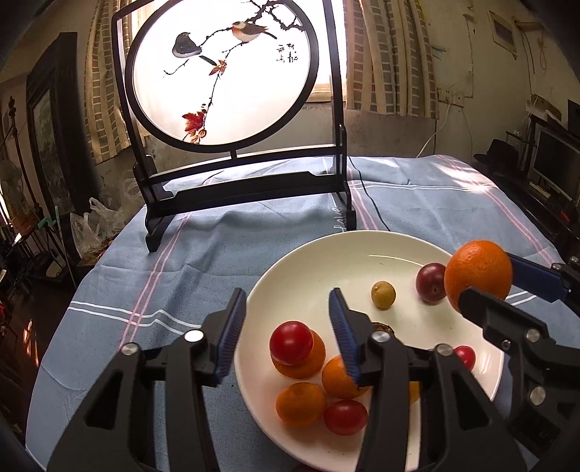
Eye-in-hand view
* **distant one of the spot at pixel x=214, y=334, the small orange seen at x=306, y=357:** The small orange seen at x=306, y=357
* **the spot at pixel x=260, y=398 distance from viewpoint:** 13.4 cm
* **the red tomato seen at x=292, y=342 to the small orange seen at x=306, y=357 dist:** 1.6 cm
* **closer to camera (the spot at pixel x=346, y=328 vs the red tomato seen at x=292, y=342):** The spot at pixel x=346, y=328
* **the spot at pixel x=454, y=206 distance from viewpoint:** 34.4 cm
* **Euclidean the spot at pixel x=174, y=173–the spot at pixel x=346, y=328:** 36.2 cm
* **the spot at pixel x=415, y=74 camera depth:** 60.2 cm
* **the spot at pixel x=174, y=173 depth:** 33.5 cm
